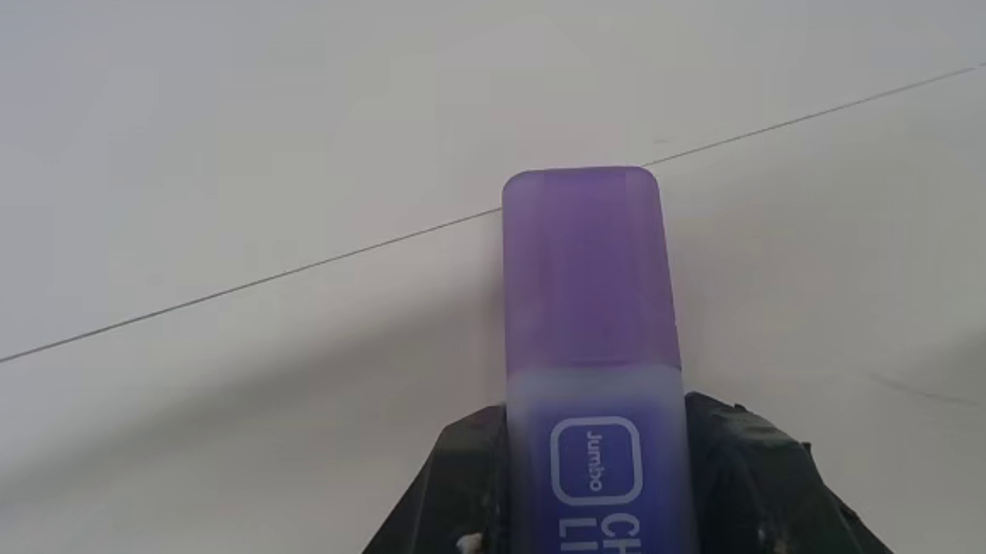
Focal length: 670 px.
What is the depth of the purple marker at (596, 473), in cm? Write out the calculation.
Actual size ≈ 2.2 cm
Edge pixels: (515, 482), (687, 465)
Apparent size = √((687 - 515)² + (482 - 465)²) = 173 px
Depth = focal length · actual size / apparent size = 670 · 2.2 / 173 = 8.5 cm
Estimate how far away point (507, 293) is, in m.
0.097
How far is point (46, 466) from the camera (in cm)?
10.9
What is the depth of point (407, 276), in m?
0.121
